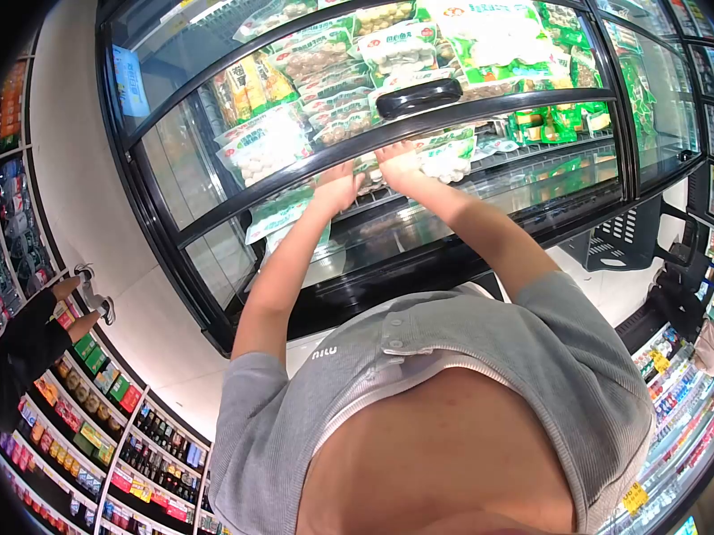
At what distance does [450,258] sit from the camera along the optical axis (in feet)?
1.327

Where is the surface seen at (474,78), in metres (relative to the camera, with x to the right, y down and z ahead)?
(0.151, -0.258, 0.278)

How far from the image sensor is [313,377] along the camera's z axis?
22.0 cm

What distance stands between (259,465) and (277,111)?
2.074ft

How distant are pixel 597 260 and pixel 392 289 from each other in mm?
1022

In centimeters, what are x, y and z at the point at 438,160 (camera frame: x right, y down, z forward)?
(18.0, -24.6, 57.0)

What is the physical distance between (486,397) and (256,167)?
0.629 metres

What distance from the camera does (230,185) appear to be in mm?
611

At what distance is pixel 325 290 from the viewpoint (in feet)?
1.475

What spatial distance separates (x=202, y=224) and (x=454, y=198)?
1.271 feet

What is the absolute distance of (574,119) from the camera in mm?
552

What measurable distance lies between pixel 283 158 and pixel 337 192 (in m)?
0.221

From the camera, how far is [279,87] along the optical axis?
1.878 feet

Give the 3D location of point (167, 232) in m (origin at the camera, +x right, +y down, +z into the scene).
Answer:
(-0.320, -0.062, 0.379)

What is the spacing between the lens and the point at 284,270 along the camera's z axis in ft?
1.196

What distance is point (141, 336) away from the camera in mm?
1506

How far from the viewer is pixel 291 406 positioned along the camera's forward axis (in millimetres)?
203

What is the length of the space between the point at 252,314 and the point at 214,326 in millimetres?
177
